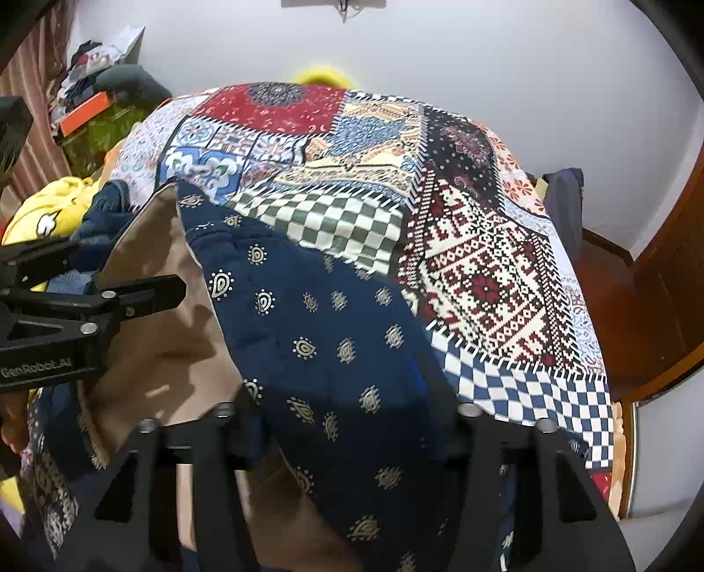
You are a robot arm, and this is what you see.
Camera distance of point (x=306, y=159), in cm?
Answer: approximately 34 cm
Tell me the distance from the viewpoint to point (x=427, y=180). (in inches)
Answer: approximately 11 in
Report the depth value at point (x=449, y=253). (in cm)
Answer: approximately 27 cm
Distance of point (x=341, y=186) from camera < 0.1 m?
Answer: no
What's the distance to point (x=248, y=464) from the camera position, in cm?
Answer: approximately 6 cm
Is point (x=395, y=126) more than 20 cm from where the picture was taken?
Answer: yes
